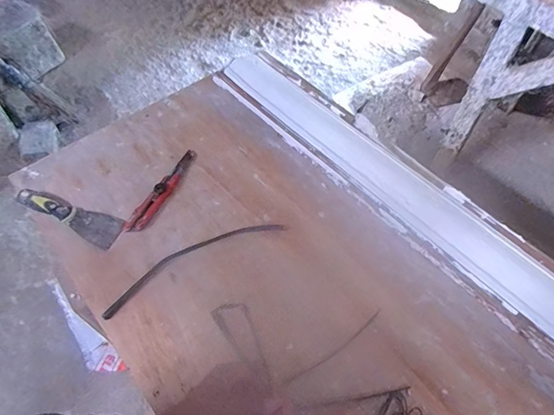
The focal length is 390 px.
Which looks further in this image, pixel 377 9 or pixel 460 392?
pixel 377 9

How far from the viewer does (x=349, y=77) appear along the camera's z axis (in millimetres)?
2141

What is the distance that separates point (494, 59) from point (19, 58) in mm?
2145

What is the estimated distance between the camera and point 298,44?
227.7 centimetres

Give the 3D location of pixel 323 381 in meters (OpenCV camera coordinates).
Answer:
(0.063, 0.236, 0.534)

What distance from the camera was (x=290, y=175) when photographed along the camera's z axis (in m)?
0.725

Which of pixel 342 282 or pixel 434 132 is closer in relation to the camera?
pixel 342 282

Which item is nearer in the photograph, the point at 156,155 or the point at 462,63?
the point at 156,155

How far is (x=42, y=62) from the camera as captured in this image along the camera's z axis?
2033 mm

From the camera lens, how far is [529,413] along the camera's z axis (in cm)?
52.4

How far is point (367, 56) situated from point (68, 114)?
162.5 centimetres

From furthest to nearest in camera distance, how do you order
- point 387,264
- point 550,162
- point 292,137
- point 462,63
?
point 462,63 > point 550,162 > point 292,137 > point 387,264

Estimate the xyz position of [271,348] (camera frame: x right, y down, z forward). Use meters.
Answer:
(-0.009, 0.201, 0.555)

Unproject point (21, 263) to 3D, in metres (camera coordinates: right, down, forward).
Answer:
(-0.977, 0.214, 1.477)

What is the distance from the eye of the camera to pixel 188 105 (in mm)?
816

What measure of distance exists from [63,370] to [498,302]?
1309 mm

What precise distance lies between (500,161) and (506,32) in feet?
2.590

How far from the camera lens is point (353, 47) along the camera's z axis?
7.484 ft

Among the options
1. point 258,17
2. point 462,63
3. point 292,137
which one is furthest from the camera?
point 258,17

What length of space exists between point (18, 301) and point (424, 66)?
2.172 metres

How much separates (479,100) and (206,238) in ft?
3.984

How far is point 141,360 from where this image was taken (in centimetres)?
54.0

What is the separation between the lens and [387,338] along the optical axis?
57.1cm
